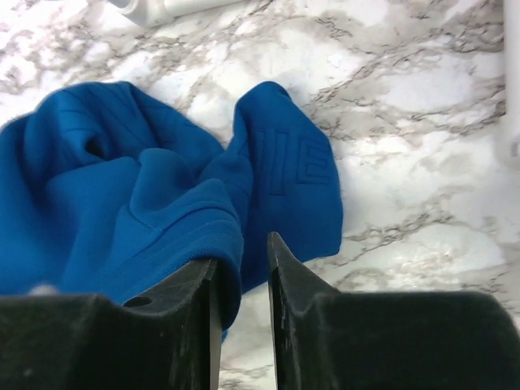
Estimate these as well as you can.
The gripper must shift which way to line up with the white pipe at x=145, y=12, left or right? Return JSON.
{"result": "left"}

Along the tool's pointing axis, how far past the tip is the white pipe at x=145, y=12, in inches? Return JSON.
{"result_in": 11.9}

